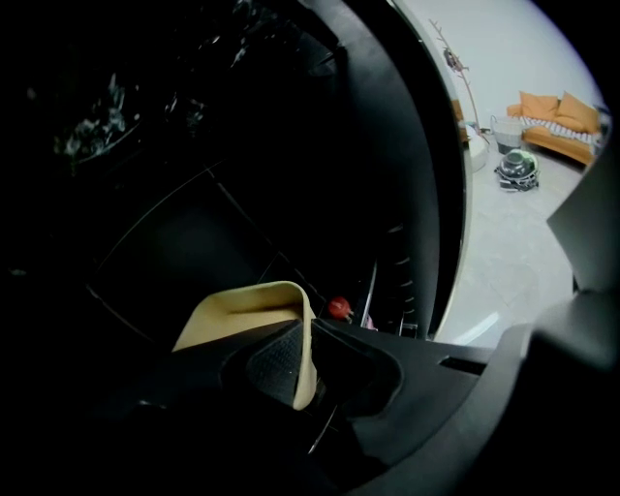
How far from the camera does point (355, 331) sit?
0.255ft

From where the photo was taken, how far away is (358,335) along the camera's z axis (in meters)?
0.072

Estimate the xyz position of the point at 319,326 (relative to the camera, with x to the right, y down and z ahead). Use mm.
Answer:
(7, 56, 96)

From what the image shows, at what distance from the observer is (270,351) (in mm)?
69

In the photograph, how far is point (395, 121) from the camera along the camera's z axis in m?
0.101

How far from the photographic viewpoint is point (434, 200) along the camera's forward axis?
0.134 meters

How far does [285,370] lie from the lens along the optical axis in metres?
0.083

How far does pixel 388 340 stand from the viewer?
0.061m

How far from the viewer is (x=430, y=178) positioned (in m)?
0.121

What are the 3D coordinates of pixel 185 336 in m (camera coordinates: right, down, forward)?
(-0.148, 0.107, 0.128)

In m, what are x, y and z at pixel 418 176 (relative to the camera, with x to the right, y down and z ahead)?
(0.117, -0.076, 0.126)

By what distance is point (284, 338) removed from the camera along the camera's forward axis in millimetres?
81

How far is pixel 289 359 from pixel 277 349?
2.4 cm
